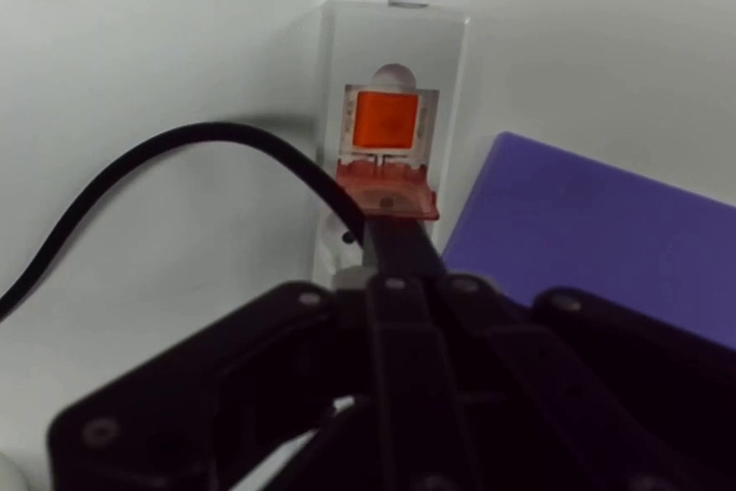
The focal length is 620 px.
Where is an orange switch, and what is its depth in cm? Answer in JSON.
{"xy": [384, 125], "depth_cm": 21.9}
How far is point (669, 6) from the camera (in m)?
0.243
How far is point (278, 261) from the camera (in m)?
0.282
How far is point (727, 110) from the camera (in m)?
0.258
